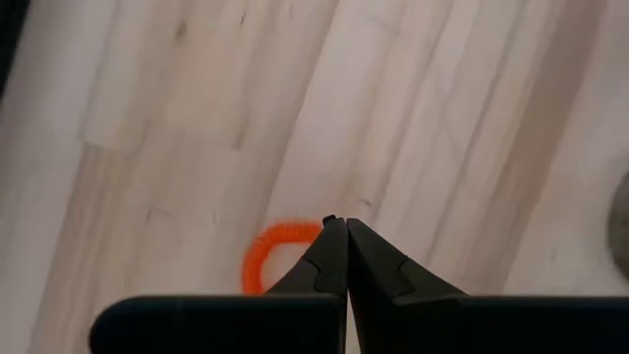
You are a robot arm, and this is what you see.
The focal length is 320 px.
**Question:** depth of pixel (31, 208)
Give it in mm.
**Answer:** 153 millimeters

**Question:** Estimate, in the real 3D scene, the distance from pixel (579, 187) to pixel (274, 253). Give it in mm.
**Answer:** 178 millimeters

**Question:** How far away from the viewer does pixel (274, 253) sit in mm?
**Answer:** 166 millimeters

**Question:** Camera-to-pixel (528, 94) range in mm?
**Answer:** 175 millimeters

